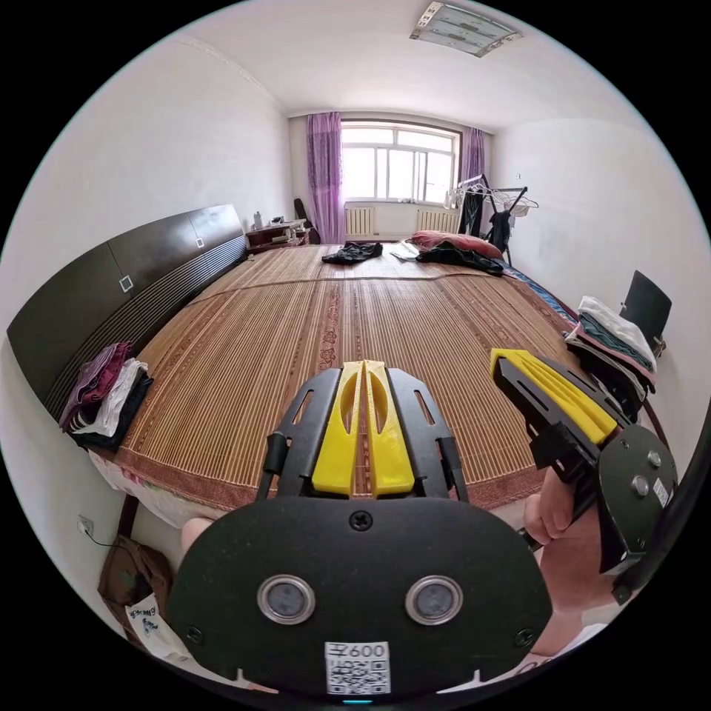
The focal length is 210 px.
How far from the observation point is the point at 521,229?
3.954 meters

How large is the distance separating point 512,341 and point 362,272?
1.373m

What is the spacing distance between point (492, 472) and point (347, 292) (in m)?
1.394

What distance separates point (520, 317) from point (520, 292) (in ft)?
1.705

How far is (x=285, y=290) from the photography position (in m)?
1.588

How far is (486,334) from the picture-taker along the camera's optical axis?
3.508ft

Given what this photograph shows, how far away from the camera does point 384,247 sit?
99.09 inches

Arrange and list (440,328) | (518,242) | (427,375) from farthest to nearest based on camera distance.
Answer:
(518,242), (440,328), (427,375)

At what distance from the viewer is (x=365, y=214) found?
590.6cm

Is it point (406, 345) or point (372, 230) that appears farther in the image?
point (372, 230)

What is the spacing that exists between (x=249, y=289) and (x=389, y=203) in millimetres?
6374

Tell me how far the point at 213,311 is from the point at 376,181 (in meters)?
6.850

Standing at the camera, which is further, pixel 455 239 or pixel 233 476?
pixel 455 239

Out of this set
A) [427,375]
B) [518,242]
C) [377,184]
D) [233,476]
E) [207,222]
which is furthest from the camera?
[377,184]

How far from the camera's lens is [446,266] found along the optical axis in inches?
73.48

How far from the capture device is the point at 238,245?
273.5cm

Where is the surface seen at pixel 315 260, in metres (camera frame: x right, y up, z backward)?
(-0.507, 1.160, -2.202)

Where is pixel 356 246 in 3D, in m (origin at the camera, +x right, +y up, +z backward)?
(-0.034, 1.387, -2.313)

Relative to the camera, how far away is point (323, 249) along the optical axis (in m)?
2.615

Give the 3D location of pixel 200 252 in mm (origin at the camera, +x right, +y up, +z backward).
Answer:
(-1943, 1336, -1900)

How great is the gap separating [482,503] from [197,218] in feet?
11.408

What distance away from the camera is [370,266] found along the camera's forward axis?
77.08 inches

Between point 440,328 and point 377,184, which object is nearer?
point 440,328
